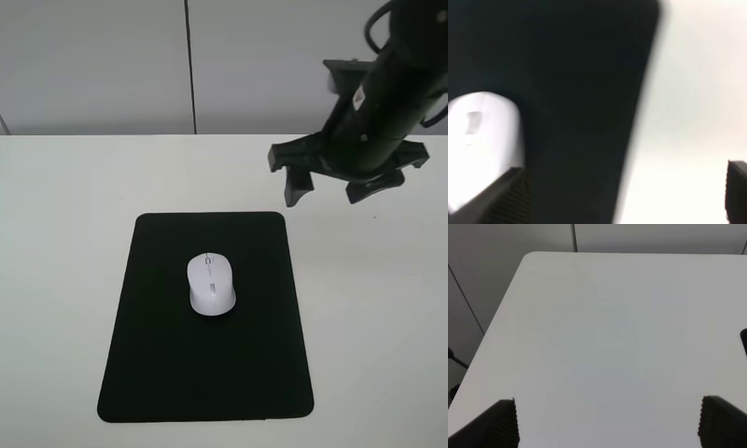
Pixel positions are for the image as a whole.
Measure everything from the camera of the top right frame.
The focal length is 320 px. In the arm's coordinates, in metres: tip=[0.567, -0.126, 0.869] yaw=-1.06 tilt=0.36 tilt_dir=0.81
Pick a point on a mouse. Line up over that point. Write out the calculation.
Mouse: at (479, 145)
Spot straight below the gripper: (634, 122)
Gap right in the image: about -0.131 m
Gap up in the image: about -0.021 m
Image right, in the arm's axes = (cos(yaw), sin(yaw)) = (cos(-1.06), sin(-1.06)) = (0.489, -0.872)
Image up, in the arm's axes = (-sin(yaw), cos(yaw)) = (0.872, 0.489)
Move = gap right * image right + gap up * image up = -0.131 * (0.489, -0.872) + (-0.021) * (0.872, 0.489) = (-0.082, 0.104) m
Goal = tip + move = (0.567, -0.126) + (-0.082, 0.104) = (0.485, -0.022) m
Length of the move = sqrt((-0.082)^2 + 0.104^2) = 0.132 m
Lined up before moving (within 0.02 m)? 0.132 >= 0.02, so no
